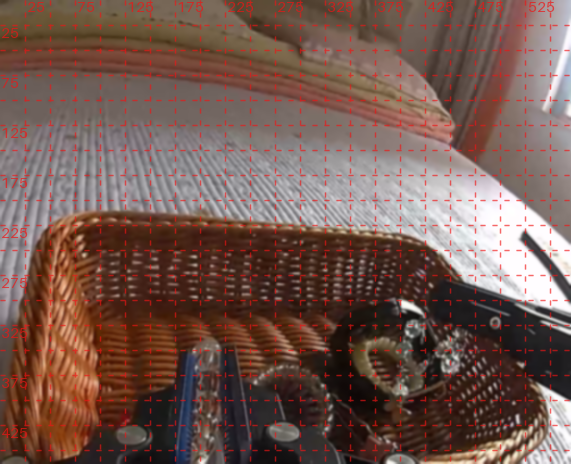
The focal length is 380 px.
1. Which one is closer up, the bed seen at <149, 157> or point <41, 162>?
point <41, 162>
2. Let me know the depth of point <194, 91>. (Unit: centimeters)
82.0 cm
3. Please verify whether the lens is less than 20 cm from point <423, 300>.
no
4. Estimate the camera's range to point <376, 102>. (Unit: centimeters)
123.1 cm
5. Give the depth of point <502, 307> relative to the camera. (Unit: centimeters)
13.5 cm
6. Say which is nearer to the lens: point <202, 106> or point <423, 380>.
point <423, 380>
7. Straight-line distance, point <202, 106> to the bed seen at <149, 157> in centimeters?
32.4 cm
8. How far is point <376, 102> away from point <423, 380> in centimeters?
119.3 cm
